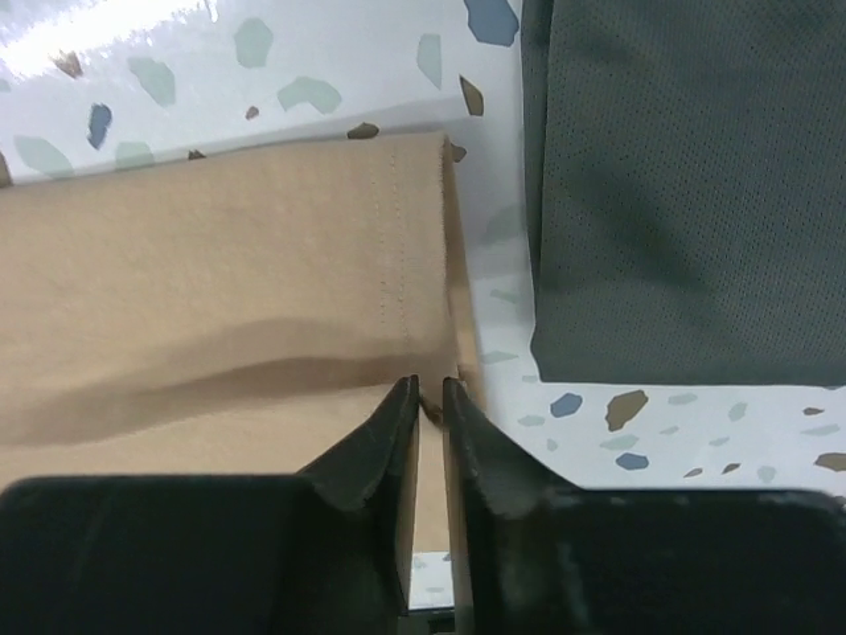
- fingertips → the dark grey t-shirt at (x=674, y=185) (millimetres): 87
